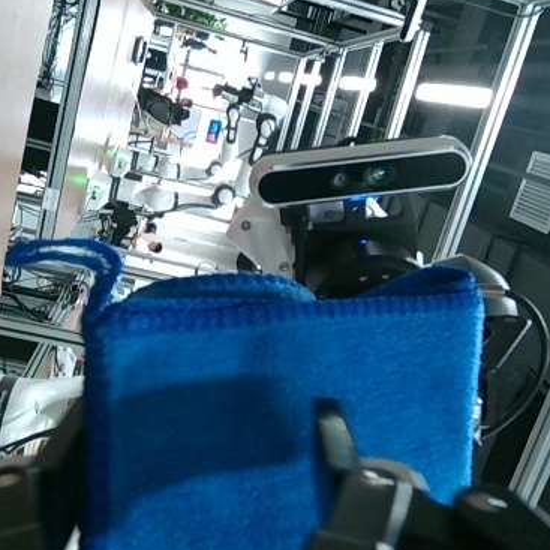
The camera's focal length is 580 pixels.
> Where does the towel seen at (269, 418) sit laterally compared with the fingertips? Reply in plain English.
The side offset from the fingertips to the towel seen at (269, 418) works out to 17 mm to the right.
